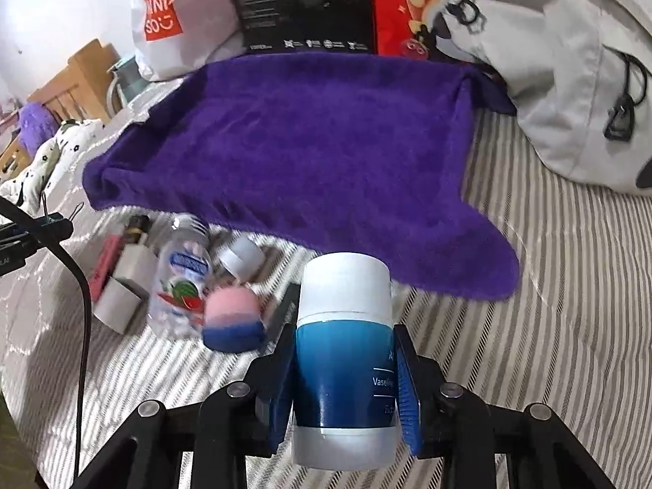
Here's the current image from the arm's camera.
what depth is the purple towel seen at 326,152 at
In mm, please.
231 mm.
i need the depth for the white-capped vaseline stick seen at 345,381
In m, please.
0.085 m.
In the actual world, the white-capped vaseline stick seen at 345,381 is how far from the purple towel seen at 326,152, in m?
0.190 m.
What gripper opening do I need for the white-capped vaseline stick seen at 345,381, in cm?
3.2 cm.
